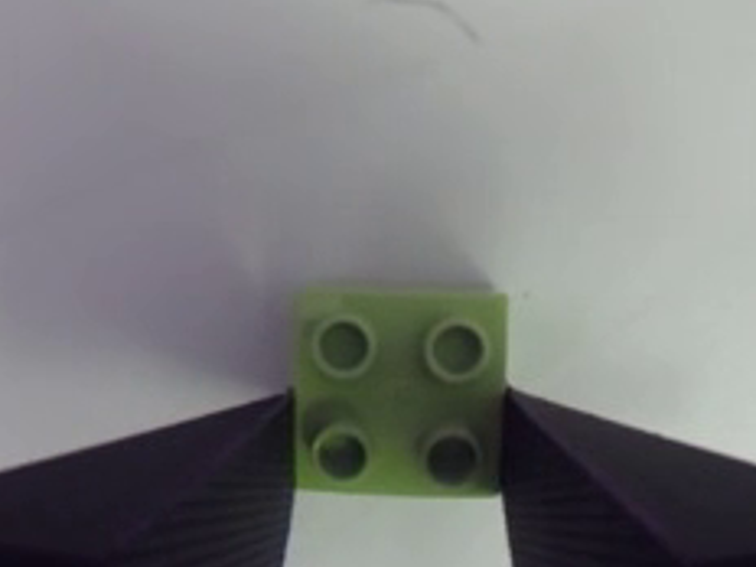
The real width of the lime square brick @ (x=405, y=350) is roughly 1.2 in.
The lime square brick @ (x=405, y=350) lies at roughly 4.2 in from the camera.
